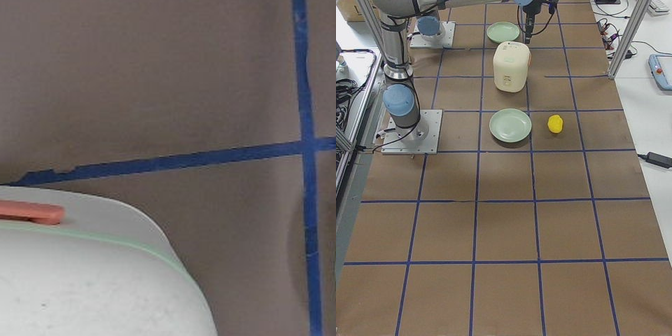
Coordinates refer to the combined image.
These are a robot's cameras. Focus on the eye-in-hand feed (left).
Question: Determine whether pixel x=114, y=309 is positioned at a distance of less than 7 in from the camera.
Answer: nope

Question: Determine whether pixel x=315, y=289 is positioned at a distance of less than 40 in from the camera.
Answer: yep

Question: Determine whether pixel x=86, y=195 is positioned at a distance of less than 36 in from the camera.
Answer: yep

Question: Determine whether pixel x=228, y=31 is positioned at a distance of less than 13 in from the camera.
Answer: nope

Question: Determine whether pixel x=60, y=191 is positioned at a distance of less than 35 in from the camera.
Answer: yep

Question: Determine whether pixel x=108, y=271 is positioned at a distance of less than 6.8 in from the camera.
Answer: nope

